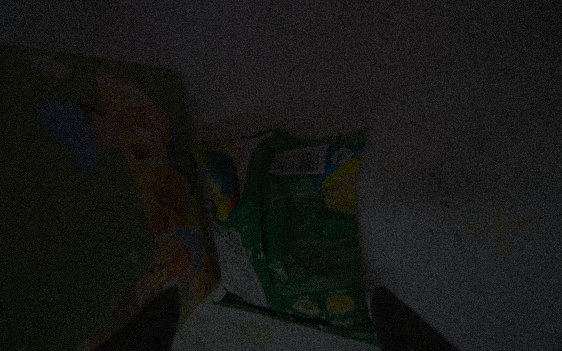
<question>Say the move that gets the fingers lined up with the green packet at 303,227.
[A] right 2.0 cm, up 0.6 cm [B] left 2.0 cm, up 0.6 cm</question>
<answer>A</answer>
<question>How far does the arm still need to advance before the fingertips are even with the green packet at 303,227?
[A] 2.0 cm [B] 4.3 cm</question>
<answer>B</answer>
